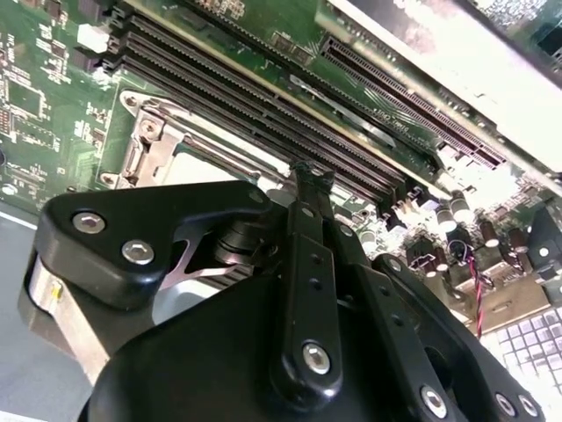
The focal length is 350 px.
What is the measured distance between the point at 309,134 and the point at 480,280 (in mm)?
124

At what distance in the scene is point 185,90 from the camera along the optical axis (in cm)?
14.3

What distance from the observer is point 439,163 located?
0.145 m

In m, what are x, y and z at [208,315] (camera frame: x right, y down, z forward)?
(-0.014, 0.021, 0.069)

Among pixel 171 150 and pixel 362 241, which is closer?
pixel 171 150

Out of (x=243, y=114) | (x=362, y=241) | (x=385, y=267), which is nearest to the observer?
(x=385, y=267)

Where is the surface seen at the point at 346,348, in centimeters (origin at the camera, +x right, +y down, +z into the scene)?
(1.5, 3.1, 7.7)

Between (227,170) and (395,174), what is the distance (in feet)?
0.257

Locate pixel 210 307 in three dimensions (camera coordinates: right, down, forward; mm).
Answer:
(-14, 20, 71)

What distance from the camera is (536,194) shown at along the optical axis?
0.534 feet

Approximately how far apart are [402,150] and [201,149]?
0.088 meters

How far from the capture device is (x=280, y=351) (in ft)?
0.202

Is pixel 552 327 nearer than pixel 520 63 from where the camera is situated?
No

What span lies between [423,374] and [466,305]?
14.8 cm

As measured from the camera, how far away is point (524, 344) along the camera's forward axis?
166 mm

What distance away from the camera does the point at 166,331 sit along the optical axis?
62mm

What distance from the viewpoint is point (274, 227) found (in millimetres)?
113

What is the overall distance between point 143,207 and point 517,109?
83 mm

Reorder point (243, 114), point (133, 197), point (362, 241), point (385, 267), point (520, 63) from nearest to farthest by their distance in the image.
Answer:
1. point (520, 63)
2. point (133, 197)
3. point (385, 267)
4. point (243, 114)
5. point (362, 241)

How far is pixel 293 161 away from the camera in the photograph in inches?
6.38

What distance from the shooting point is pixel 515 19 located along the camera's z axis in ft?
0.369

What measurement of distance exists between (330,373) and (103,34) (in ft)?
0.413

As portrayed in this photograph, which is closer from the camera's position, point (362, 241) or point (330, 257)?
point (330, 257)
